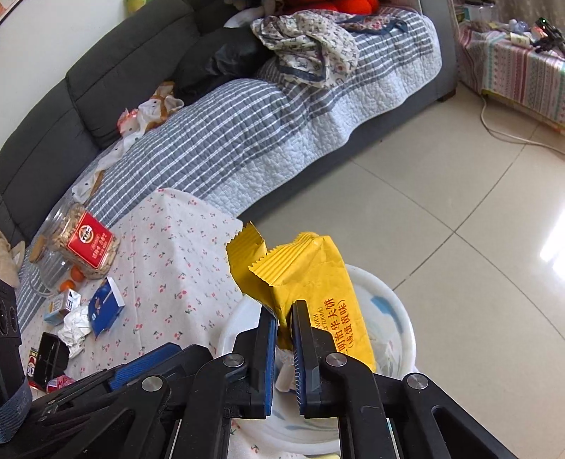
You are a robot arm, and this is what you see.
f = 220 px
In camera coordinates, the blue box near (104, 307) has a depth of 30.6 cm.
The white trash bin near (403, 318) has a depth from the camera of 19.6 cm.
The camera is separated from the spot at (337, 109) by 56.9 cm.
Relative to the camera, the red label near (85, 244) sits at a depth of 34.9 cm.
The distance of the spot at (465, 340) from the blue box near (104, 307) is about 64.7 cm.
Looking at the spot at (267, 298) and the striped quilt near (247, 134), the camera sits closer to the spot at (267, 298).
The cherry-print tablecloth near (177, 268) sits 33.3 cm from the camera.
